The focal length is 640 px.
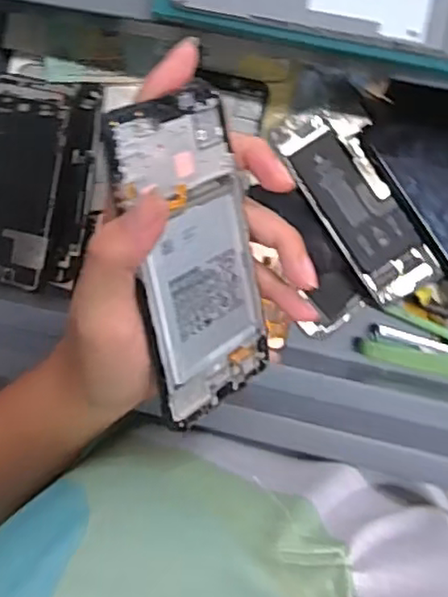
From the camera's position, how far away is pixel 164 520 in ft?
0.99

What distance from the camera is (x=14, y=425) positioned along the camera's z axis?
0.35m

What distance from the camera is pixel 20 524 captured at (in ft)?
0.98

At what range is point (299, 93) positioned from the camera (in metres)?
0.47

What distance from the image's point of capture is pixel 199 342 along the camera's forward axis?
12.49 inches

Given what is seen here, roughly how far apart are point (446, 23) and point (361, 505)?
0.819 feet

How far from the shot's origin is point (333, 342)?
51.4 centimetres

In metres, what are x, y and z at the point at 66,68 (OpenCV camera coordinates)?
(-0.121, -0.177, 0.457)

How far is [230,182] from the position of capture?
0.32 meters

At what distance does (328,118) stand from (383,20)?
0.512 feet

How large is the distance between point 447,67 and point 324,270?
0.21 metres

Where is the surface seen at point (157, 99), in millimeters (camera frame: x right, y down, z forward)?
(-30, -91, 277)

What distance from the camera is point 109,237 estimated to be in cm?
26.5

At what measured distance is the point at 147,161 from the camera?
279mm

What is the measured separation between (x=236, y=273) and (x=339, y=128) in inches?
7.87

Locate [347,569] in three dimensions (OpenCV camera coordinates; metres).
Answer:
(0.048, 0.105, 0.295)
